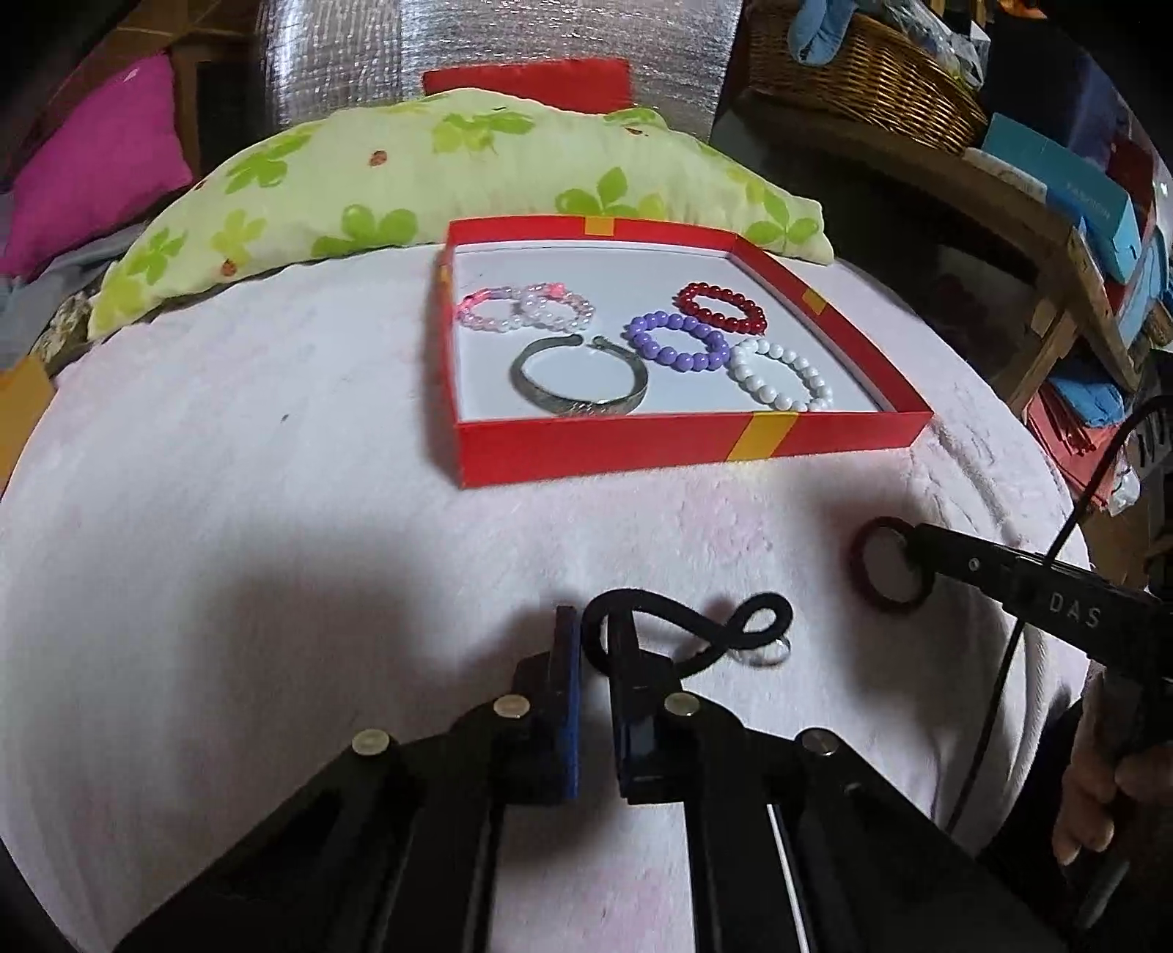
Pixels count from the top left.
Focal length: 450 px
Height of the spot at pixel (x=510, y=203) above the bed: 1 inch
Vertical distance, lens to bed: 5 inches
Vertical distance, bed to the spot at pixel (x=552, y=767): 2 inches
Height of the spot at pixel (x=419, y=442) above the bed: 0 inches
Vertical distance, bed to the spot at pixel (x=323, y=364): 0 inches
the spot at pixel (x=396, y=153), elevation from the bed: 3 inches
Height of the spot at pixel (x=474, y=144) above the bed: 3 inches
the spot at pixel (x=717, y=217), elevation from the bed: 1 inch
